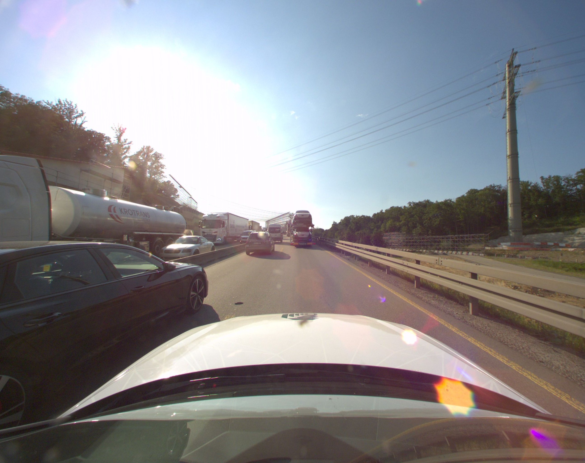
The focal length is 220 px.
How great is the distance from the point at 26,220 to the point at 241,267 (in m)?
6.91

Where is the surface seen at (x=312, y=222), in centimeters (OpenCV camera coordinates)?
(159, -78, 2196)

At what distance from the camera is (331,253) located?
622 inches

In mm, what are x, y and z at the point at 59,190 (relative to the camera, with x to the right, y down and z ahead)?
(-9291, -1549, 8571)

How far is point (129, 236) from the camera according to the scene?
11986 millimetres

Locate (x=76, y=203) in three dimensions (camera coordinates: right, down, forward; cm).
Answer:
(-874, -104, 869)

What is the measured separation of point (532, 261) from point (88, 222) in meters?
108

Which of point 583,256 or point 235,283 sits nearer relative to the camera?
point 235,283

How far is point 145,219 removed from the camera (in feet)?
41.5

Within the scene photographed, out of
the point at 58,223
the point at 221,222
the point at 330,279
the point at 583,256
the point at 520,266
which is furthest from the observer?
the point at 583,256

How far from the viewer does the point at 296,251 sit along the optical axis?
1793cm

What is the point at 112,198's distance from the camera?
1152 centimetres

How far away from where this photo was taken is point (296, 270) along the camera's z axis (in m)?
8.77

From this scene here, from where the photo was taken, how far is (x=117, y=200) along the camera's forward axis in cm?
1138

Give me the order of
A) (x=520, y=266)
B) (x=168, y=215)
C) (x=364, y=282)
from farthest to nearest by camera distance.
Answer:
(x=520, y=266)
(x=168, y=215)
(x=364, y=282)

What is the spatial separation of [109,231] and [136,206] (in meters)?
2.50

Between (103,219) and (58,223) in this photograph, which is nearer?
(58,223)

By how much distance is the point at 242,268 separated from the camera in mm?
9522

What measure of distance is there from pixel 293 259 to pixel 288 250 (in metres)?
6.30

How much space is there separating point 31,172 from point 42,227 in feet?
5.69

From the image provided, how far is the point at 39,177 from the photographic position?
7.22 m

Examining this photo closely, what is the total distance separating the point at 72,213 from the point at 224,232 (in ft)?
58.6

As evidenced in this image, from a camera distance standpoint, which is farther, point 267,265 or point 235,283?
point 267,265
